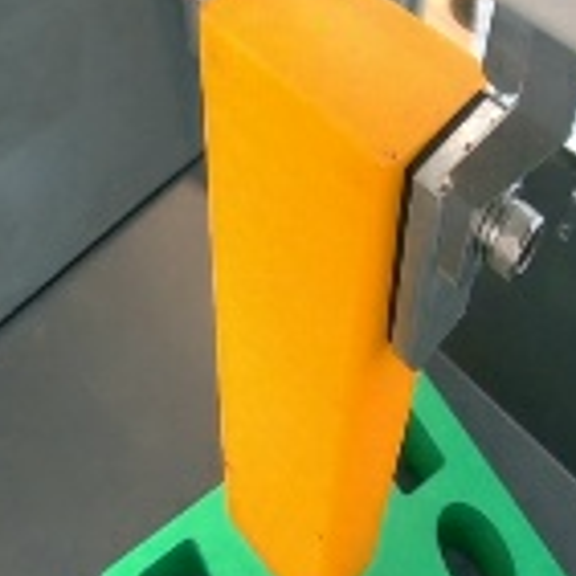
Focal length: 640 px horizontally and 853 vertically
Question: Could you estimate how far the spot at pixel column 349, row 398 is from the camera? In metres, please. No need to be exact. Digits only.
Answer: 0.15

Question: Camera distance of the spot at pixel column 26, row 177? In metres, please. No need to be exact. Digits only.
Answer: 0.55

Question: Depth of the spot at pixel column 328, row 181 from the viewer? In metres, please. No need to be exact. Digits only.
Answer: 0.12

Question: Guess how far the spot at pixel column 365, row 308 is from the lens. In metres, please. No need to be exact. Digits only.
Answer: 0.13

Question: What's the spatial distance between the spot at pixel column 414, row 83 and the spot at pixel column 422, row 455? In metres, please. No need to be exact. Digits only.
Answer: 0.34

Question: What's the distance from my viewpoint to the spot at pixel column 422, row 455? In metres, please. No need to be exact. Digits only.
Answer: 0.43

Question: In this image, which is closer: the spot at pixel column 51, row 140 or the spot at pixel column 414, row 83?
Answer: spot at pixel column 414, row 83

